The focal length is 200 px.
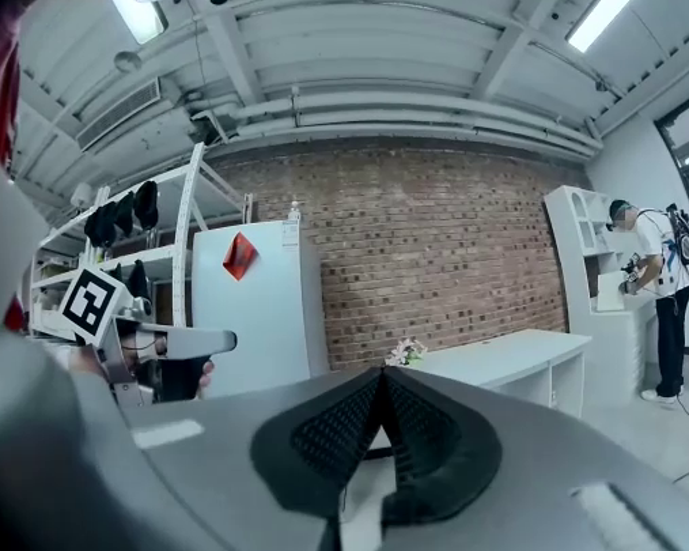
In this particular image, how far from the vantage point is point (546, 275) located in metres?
1.257

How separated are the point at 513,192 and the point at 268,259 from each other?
201.1 cm

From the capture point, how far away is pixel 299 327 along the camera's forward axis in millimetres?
782

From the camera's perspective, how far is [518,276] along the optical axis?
1290 mm

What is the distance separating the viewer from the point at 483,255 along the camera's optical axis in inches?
52.82

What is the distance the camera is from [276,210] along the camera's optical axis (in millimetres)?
1519

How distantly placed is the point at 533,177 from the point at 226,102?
2.850 m

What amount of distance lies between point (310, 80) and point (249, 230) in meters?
1.463

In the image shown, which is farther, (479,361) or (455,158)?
(455,158)

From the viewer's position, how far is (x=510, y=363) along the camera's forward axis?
76.5cm

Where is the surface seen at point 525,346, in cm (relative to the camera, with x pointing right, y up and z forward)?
(106.1, -44.9, 91.0)

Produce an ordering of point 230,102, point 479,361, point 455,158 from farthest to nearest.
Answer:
point 455,158 > point 230,102 > point 479,361

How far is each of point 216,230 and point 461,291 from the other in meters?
1.520

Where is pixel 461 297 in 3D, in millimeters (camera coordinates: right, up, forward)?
(835, -166, 1321)

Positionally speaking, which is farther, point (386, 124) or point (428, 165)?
point (428, 165)

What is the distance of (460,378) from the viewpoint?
2.560 feet

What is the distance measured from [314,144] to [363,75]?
71.7 cm

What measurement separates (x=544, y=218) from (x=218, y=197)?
8.811ft

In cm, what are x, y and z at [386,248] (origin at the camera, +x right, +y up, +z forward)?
(29.4, 19.2, 141.2)

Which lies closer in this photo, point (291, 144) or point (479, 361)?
point (479, 361)

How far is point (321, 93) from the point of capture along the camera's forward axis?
1.424 m

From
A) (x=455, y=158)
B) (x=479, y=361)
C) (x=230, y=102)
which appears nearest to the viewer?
(x=479, y=361)

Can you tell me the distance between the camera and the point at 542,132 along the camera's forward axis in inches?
44.47
